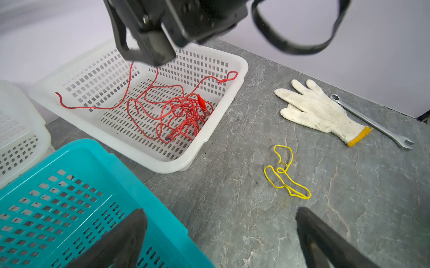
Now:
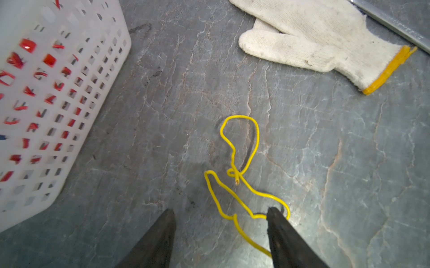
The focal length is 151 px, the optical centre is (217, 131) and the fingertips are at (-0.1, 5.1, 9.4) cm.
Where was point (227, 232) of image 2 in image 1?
[276, 201]
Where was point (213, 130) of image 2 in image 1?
[267, 150]
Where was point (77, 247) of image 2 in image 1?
[195, 194]
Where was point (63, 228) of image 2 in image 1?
[188, 183]
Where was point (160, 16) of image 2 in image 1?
[238, 95]
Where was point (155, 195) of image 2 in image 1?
[237, 176]
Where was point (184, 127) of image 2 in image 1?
[252, 146]
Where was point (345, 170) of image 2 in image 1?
[340, 181]
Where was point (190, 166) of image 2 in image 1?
[255, 165]
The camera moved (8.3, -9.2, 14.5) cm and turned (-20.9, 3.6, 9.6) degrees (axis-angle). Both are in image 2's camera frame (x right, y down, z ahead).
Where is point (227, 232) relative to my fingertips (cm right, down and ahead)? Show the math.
In image 1: (276, 201)
Lens distortion: small
Corrected for the turn = (276, 201) rotated by (20.9, -3.6, -9.6) degrees = (266, 132)
Shift in y = 132 - 232 = -100 px
Pixels from centre = 132 - 131 = 1 px
Depth = (focal length · move down - pixels from centre · move ahead) / shift = (151 · (-9.2) - 1 · 14.5) / (-100) = (-1389.2 - 14.5) / (-100) = -1403.7 / (-100) = 14.0 cm
Right of the camera ≈ 0.9 cm
Down from the camera ≈ 8.8 cm
From the fingertips = (right, down, depth) - fingertips = (0.9, 8.8, 14.0) - (-0.1, 5.1, 9.4) = (1.0, 3.7, 4.6) cm
If I closed now, would that point be between the fingertips? no
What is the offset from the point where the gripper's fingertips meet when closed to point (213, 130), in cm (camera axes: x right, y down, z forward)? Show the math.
In image 1: (267, 150)
Lens distortion: small
Corrected for the turn = (267, 150) rotated by (20.9, -3.6, -9.6) degrees = (256, 86)
Shift in y = 86 - 130 = -44 px
Pixels from centre = 86 - 131 = -45 px
Depth = (focal length · move down - pixels from centre · move ahead) / shift = (151 · (-9.2) - (-45) · 14.5) / (-44) = (-1389.2 - (-652.5)) / (-44) = -736.7 / (-44) = 16.7 cm
Right of the camera = (x - centre x) · depth / focal length = (213 - 217) · 16.7 / 151 = -0.4 cm
Down from the camera = (y - centre y) · depth / focal length = (130 - 131) · 16.7 / 151 = -0.1 cm
From the fingertips = (right, down, depth) - fingertips = (-0.4, -0.1, 16.7) - (-0.1, 5.1, 9.4) = (-0.3, -5.2, 7.3) cm
If I closed now, would that point be between the fingertips? no
